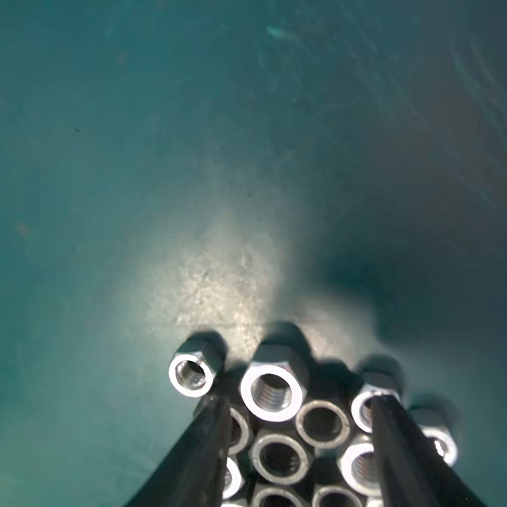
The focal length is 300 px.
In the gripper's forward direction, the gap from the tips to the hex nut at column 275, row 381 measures 2.3 cm.
